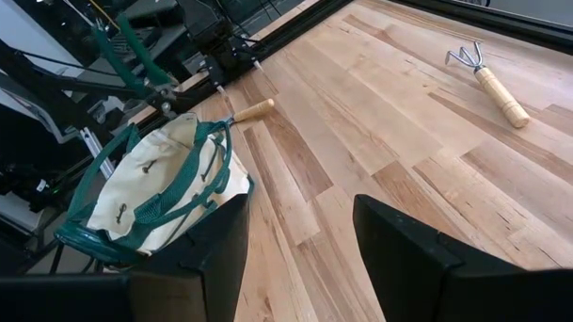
In the picture, is moving to the bag seen at 181,174 from the centre a move towards or away from the right edge?
(1) away from (2) towards
Answer: (1)
Scanning sideways across the image, starting from which edge, right or left, would the bag seen at 181,174 turn up later?
(1) left (2) right
Answer: (2)
